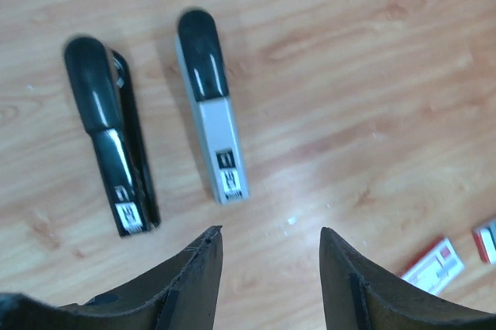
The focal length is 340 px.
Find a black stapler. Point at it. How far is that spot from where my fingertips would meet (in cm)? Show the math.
Where the fingertips would meet: pixel (269, 233), depth ≈ 14.9 cm
Black stapler: pixel (97, 67), depth ≈ 22.4 cm
Ahead = object depth - fingertip depth = 22.4 - 14.9 = 7.5 cm
Right of the fingertips ≈ -11.4 cm
Down from the fingertips ≈ -10.0 cm
Total distance = √(ahead² + right² + down²) = √(7.5² + (-11.4)² + (-10.0)²) = 16.9 cm
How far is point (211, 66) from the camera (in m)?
0.241
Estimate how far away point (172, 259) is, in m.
0.103
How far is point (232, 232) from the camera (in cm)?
31.1
